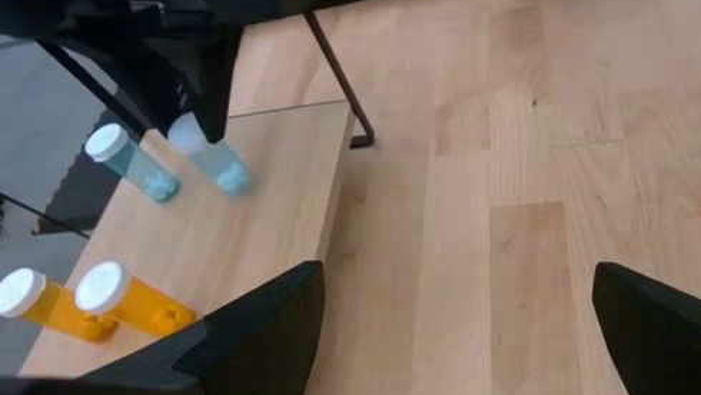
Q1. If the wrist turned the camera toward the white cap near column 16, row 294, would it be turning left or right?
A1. left

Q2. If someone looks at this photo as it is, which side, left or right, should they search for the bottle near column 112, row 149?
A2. left

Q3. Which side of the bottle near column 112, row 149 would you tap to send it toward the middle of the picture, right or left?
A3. left

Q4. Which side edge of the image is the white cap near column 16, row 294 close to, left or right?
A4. left

